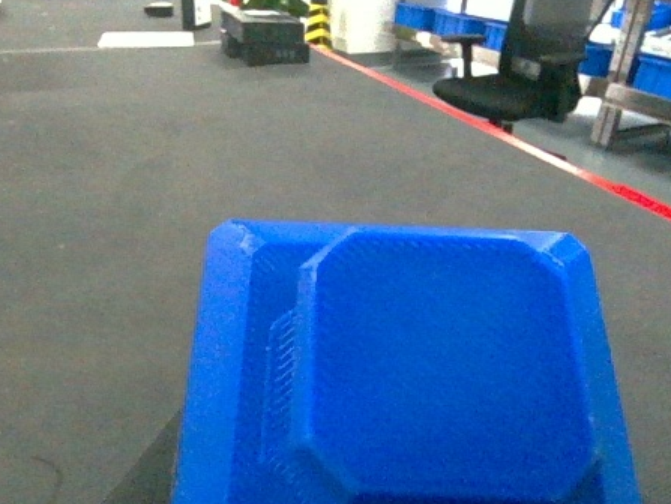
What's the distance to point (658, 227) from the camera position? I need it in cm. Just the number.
67.7
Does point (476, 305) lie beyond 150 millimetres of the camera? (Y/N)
N
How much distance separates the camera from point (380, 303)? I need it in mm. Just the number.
64
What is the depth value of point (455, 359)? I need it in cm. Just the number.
6.3
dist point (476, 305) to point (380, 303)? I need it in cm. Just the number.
1.0
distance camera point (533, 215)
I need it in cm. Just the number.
69.0
